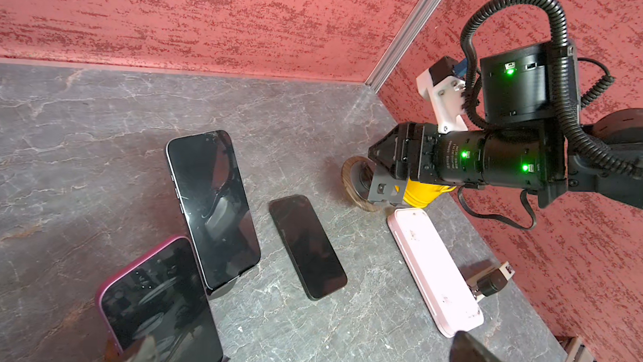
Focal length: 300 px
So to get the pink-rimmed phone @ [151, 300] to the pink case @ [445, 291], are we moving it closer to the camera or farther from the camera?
farther

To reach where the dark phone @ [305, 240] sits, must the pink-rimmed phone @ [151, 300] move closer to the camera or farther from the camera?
farther

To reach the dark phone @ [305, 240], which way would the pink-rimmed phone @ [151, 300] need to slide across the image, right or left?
right

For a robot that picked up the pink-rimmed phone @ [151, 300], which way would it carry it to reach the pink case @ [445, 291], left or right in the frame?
right

